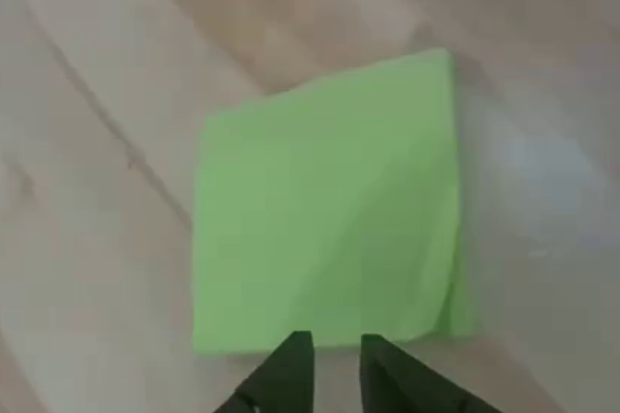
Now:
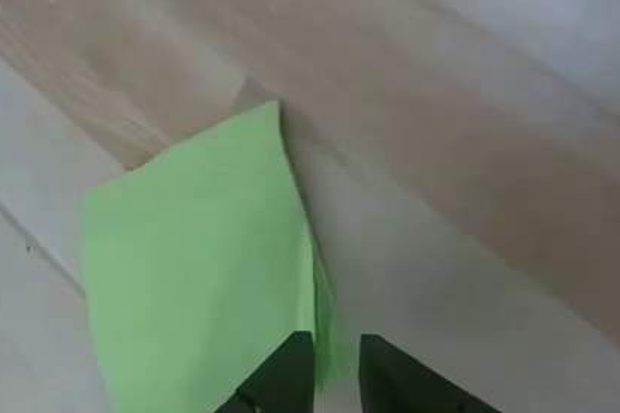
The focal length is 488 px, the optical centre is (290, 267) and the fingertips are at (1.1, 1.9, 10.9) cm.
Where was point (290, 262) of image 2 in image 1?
[432, 205]
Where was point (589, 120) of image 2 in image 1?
out of view
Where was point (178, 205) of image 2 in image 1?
[321, 135]
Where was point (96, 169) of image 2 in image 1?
[232, 93]
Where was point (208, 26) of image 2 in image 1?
out of view
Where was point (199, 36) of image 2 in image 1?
out of view
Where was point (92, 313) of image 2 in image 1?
[192, 236]
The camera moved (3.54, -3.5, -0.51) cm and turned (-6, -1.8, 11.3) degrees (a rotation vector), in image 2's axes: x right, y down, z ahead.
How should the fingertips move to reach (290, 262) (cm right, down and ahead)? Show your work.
Same point in image 1: (432, 205)
Lens distortion: small
With the camera's turn undone = (432, 205) rotated by (6, 1.8, -11.3) degrees = (431, 122)
Disparity in x = 431 - 290 = 141 px
Pixels from centre = 431 - 290 = 141 px
Depth = (focal length * move right - pixels from centre * move ahead) / disparity = (488 * 3.54 - 141 * (-0.51)) / 141 = (1727.52 - (-71.91)) / 141 = 1799.43 / 141 = 12.8 cm
Right of the camera = (x - centre x) * depth / focal length = (290 - 290) * 12.8 / 488 = 0.0 cm
Down from the camera = (y - centre y) * depth / focal length = (262 - 267) * 12.8 / 488 = -0.1 cm
From the fingertips = (right, down, depth) - fingertips = (0.0, -0.1, 12.8) - (1.1, 1.9, 10.9) = (-1.1, -2.0, 1.9) cm
Would closing now pinch that exact spot? no
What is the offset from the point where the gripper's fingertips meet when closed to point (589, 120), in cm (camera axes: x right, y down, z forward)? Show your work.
Same point in image 1: out of view, so can't triangulate
Depth by eye ~ 9.4 cm
Right of the camera = (x - centre x) * depth / focal length = (589 - 290) * 9.4 / 488 = 5.8 cm
Down from the camera = (y - centre y) * depth / focal length = (120 - 267) * 9.4 / 488 = -2.8 cm
From the fingertips = (right, down, depth) - fingertips = (5.8, -2.8, 9.4) - (1.1, 1.9, 10.9) = (4.7, -4.7, -1.5) cm
Would closing now pinch that exact spot? no
